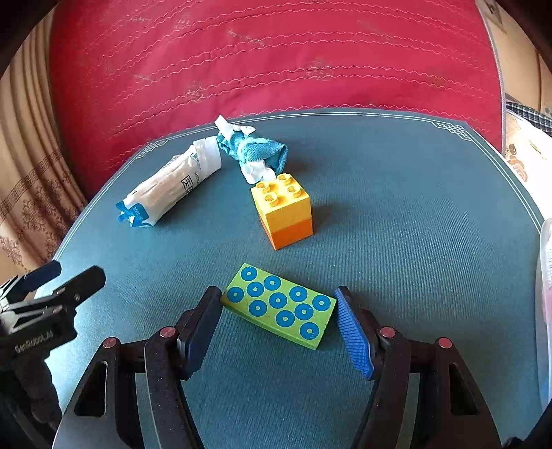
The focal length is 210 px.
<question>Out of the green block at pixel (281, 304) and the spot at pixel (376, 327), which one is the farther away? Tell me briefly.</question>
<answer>The green block at pixel (281, 304) is further away.</answer>
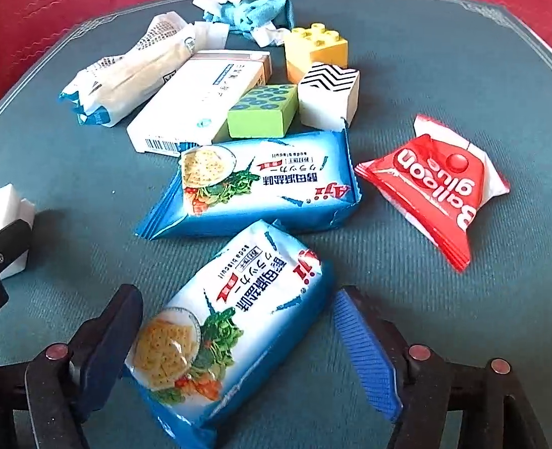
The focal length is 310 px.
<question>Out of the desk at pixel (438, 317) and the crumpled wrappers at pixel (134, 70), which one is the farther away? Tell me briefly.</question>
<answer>The crumpled wrappers is further away.</answer>
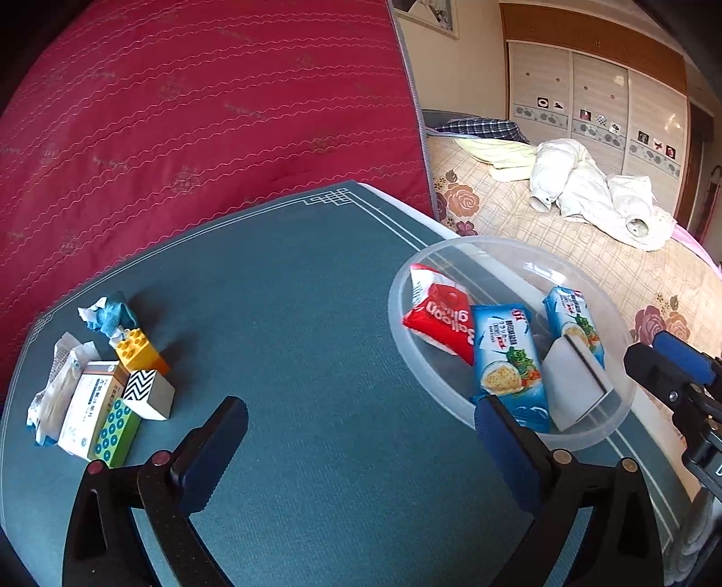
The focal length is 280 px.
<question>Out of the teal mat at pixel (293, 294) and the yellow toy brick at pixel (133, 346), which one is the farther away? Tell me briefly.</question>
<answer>The teal mat is further away.</answer>
